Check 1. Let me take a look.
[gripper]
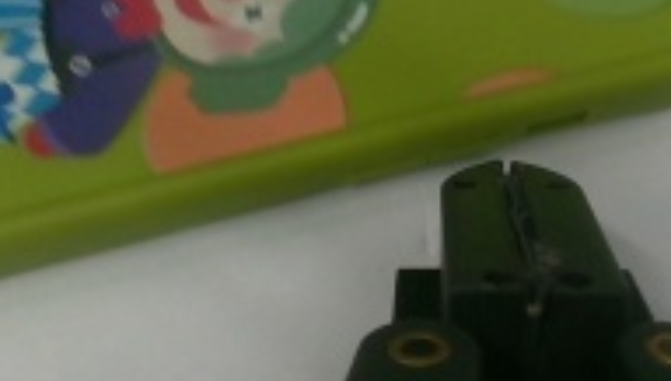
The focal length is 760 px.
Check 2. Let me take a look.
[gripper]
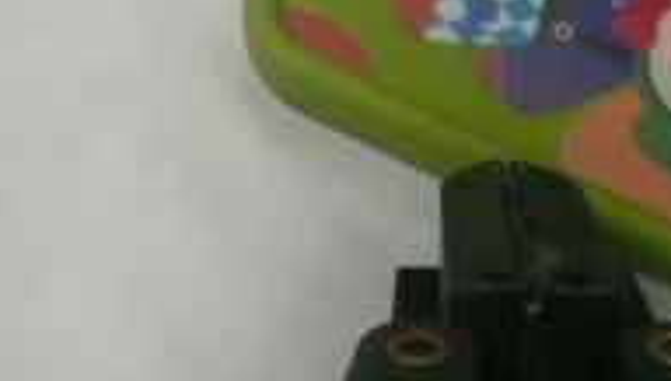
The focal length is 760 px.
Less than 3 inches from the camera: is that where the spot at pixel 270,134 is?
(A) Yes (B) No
B
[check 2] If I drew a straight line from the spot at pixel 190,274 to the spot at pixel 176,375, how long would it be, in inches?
0.6 inches.
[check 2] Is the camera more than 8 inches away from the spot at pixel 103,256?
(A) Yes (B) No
B
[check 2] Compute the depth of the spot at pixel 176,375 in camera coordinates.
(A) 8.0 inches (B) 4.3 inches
B
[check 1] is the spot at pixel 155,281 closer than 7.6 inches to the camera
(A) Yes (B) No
A
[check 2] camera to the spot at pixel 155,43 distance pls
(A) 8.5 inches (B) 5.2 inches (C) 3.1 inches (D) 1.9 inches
B
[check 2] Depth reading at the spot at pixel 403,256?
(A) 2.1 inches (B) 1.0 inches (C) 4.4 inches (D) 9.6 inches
C
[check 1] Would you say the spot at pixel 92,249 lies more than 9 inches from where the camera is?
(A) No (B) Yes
A
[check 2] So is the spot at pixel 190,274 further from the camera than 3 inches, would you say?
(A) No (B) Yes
B
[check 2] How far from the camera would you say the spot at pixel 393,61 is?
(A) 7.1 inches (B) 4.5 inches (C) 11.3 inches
B
